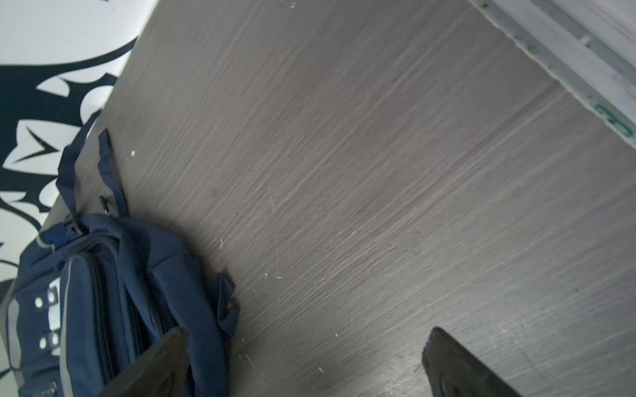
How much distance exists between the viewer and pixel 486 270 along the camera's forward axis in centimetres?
20.0

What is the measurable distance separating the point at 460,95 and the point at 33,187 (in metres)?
0.731

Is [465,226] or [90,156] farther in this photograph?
[90,156]

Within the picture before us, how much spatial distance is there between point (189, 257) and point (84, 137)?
1.120ft

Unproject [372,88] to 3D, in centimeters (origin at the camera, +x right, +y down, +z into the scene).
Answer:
(5.0, -9.5, 23.2)

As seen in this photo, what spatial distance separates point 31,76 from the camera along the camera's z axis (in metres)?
0.345

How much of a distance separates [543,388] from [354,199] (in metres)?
0.191

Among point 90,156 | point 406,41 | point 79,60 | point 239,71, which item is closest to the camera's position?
point 406,41

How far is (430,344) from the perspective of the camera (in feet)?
0.304

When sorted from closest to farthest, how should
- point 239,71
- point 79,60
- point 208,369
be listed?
1. point 208,369
2. point 239,71
3. point 79,60

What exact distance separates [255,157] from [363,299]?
0.603ft

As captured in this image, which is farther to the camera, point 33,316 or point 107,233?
point 33,316

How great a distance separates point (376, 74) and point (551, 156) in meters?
0.146

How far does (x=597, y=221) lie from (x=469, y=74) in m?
0.130

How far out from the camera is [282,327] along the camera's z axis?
27.8 cm

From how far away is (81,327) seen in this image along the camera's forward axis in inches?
10.58

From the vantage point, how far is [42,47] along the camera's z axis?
327mm

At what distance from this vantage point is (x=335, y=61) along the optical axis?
0.245 meters

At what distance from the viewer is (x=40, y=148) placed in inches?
16.76

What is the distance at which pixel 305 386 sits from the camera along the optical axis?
269mm

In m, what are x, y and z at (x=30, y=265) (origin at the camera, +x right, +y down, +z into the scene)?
(-0.504, 0.110, 0.417)

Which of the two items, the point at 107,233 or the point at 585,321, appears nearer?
the point at 585,321

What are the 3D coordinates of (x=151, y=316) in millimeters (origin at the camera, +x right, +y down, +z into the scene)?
(-173, 116, 254)
